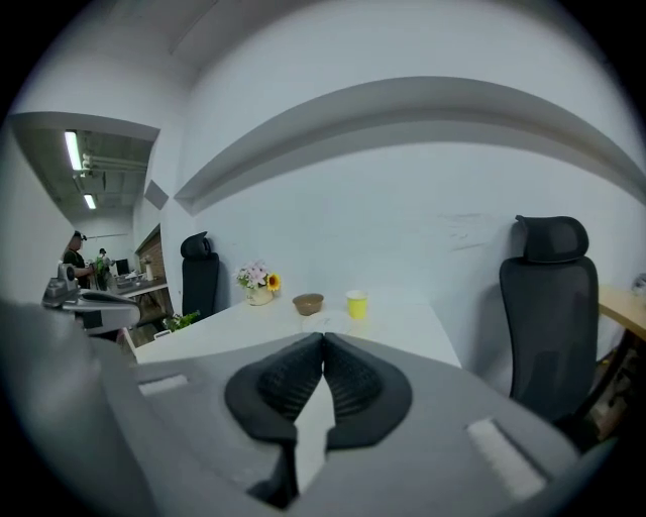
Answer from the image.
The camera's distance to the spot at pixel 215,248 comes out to 33.6 inches.
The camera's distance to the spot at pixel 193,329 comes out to 15.9 inches.
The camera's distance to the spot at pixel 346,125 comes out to 18.4 inches.
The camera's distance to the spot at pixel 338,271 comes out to 22.1 inches.
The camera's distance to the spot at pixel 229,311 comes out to 21.9 inches.
